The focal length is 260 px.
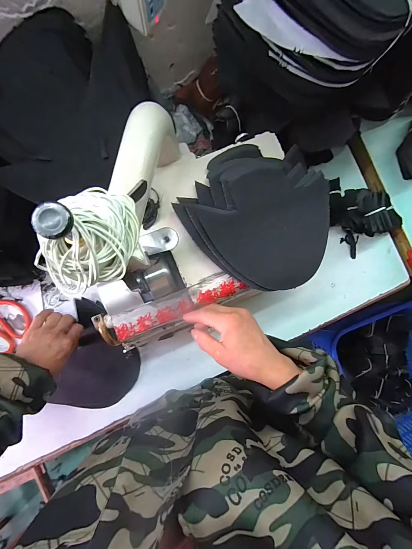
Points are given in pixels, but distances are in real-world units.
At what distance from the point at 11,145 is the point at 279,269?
15.23 inches

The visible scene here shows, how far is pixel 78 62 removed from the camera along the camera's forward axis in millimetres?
328

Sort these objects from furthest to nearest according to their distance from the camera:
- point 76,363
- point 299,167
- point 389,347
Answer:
1. point 389,347
2. point 76,363
3. point 299,167

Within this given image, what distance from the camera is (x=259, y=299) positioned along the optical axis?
0.54 m

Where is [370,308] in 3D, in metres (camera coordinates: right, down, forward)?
(0.714, 0.150, 1.076)

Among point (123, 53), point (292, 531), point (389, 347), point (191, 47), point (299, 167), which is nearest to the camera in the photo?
point (292, 531)

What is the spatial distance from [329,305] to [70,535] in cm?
51.5

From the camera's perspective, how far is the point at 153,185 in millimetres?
390

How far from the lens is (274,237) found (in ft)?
1.26

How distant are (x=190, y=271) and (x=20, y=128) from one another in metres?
0.27

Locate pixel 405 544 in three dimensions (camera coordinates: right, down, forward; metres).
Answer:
(0.147, 0.199, 0.174)

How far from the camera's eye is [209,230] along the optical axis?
1.221ft

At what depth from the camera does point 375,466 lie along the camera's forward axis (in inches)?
8.49

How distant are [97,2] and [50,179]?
0.728 ft

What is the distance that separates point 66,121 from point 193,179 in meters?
0.17

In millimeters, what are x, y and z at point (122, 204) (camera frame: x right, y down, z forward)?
(-67, -57, 219)

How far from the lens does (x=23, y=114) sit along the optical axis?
33.6 cm

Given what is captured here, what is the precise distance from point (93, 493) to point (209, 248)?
296 millimetres

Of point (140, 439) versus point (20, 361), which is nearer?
point (140, 439)

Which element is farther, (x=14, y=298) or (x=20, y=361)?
(x=14, y=298)

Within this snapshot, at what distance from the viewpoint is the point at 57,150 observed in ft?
1.19

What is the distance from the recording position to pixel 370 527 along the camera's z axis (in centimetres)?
19.1

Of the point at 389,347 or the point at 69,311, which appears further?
the point at 389,347
